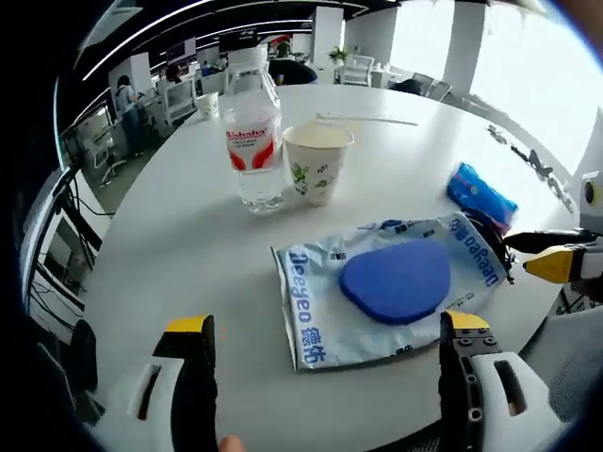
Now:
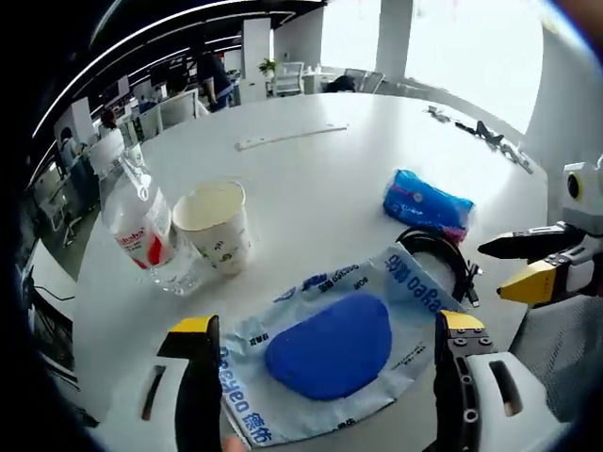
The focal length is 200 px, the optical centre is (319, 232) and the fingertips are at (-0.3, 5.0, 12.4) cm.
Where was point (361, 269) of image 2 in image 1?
[430, 223]
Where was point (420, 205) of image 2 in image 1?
[475, 197]
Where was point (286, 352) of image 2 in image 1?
[360, 273]
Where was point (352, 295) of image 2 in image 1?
[421, 240]
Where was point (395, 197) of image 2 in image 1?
[456, 184]
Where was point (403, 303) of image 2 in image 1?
[460, 256]
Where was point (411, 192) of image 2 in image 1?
[469, 184]
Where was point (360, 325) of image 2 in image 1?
[426, 263]
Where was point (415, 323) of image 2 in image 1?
[468, 274]
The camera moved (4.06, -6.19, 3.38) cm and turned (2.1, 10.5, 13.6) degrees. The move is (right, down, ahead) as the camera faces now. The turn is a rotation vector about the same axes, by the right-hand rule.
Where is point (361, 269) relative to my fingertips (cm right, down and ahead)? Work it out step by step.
Same point in image 1: (430, 223)
Lens distortion: too large to triangulate
Estimated depth ≈ 18.3 cm
Right of the camera = (x - centre x) · depth / focal length = (361 - 319) · 18.3 / 200 = 3.8 cm
Down from the camera = (y - centre y) · depth / focal length = (269 - 232) · 18.3 / 200 = 3.4 cm
From the fingertips = (right, down, depth) - fingertips = (3.8, 3.4, 18.3) - (-0.3, 5.0, 12.4) = (4.1, -1.6, 5.9) cm
Is that point where the fingertips would close? no
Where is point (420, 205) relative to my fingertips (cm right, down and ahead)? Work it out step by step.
Same point in image 1: (475, 197)
Lens distortion: too large to triangulate
Estimated depth ≈ 26.0 cm
Right of the camera ≈ 14.5 cm
Down from the camera ≈ -3.8 cm
From the fingertips = (right, down, depth) - fingertips = (14.5, -3.8, 26.0) - (-0.3, 5.0, 12.4) = (14.8, -8.8, 13.6) cm
Is that point where the fingertips would close? no
